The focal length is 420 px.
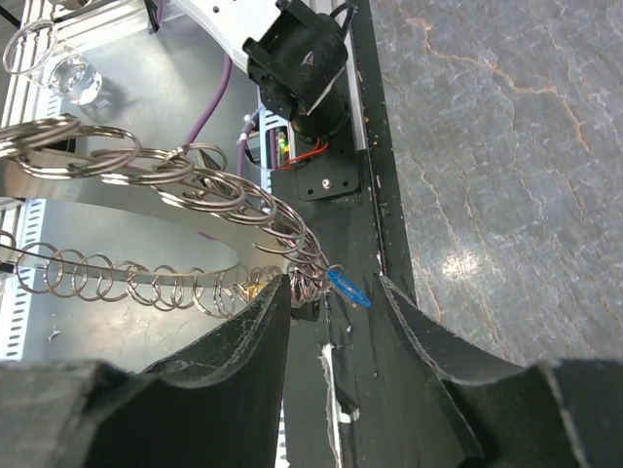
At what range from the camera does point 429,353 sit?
0.079 meters

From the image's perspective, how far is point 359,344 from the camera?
40.0cm

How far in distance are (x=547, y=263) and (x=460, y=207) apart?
9.4 cm

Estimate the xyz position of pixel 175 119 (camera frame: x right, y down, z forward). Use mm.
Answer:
(-182, -155, 577)

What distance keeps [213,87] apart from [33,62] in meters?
0.391

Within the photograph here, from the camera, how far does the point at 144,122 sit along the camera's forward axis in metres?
0.597

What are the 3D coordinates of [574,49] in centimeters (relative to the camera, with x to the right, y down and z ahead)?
(27.2, -19.1, 41.5)

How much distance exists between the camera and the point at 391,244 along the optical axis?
0.425 m

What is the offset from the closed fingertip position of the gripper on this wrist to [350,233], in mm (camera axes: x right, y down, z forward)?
(35, -18, 289)

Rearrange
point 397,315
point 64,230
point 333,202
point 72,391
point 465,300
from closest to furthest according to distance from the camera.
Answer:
point 72,391 → point 397,315 → point 465,300 → point 333,202 → point 64,230

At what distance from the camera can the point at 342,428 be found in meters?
0.381

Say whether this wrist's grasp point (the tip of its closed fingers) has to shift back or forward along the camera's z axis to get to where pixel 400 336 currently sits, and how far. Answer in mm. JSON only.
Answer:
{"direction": "back", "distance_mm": 60}

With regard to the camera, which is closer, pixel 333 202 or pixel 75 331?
pixel 333 202

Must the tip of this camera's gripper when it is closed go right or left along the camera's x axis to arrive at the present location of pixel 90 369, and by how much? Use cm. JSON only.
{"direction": "left", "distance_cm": 2.5}

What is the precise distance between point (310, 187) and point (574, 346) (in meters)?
0.294

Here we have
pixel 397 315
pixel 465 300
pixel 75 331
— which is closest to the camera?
pixel 397 315

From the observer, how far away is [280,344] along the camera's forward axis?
4.52 inches

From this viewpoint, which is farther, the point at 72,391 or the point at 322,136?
the point at 322,136

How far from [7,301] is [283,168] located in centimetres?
42.1

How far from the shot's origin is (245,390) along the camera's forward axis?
0.237ft

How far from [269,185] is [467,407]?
0.456m

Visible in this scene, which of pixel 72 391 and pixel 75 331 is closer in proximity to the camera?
pixel 72 391

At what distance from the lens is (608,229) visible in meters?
0.354

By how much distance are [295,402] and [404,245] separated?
0.611 ft

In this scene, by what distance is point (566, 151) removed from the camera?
15.25 inches

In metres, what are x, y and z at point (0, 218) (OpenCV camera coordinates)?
(-0.457, -0.022, 0.640)

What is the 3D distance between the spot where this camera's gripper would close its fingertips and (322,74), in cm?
27.3
